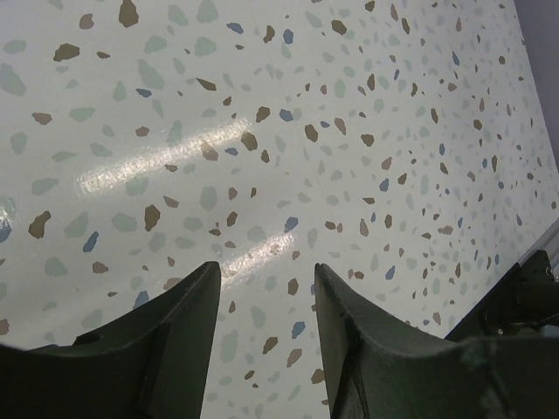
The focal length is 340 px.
Which sits closer to the camera, point x=40, y=336 or point x=422, y=305, in this frame? Answer in a sentence.
Answer: Of point x=40, y=336 and point x=422, y=305, the camera is closer to point x=40, y=336.
Give me the range from the camera to point x=44, y=132. Answer in a sentence.
Answer: The scene depth at point x=44, y=132 is 23.7 centimetres.
Compared with point x=535, y=240, is point x=166, y=236 farther from the camera? Reply YES or NO.
Answer: NO
More than 20 centimetres between the camera and point x=273, y=325? Reply YES or NO.
Answer: YES
i need the depth for point x=513, y=285
Answer in a sentence.
Answer: The distance between the camera and point x=513, y=285 comes out to 50.6 centimetres.
I'm wondering how far point x=166, y=236 is from point x=535, y=240. Answer in a sentence.
Answer: Between point x=535, y=240 and point x=166, y=236, the distance is 59.6 centimetres.
Estimate, in the real 3D scene, the distance from point x=273, y=325 to point x=40, y=336. Answer in a sentence.
Answer: Between point x=273, y=325 and point x=40, y=336, the distance is 18.1 centimetres.
